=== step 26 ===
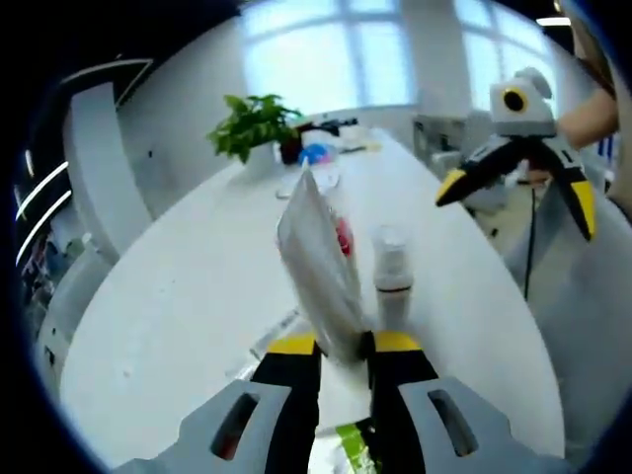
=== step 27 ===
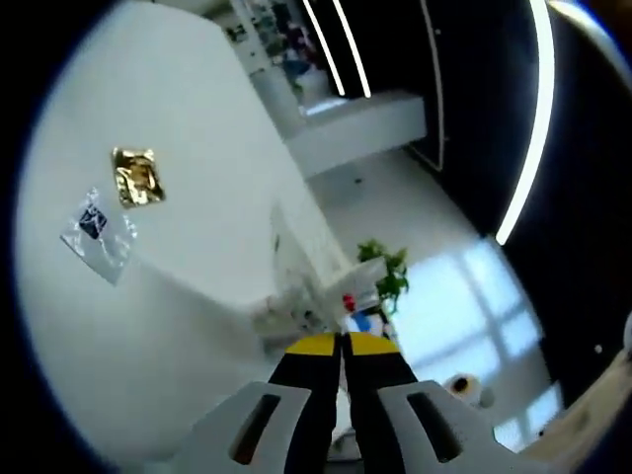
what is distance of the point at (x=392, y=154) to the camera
3.390 m
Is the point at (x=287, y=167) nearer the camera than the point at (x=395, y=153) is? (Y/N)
Y
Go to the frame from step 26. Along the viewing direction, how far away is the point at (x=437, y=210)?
0.372 m
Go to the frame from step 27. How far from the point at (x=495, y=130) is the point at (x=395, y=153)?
1.909 m
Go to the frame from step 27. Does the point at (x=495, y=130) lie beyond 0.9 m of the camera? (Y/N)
Y
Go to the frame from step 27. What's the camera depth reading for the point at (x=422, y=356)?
1.834 m
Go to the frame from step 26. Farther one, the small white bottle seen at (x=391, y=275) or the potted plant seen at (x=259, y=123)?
The potted plant
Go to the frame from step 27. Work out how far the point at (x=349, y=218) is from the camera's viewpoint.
2.932 m
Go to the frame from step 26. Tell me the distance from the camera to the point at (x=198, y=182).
2.116 m
